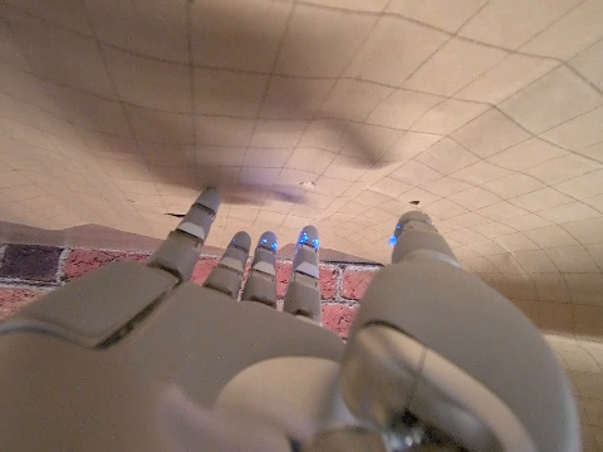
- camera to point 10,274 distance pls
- Around 42.9cm
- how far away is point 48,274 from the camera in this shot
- Around 44.2cm
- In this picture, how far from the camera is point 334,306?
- Around 54.3cm
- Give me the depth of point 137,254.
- Around 48.2cm
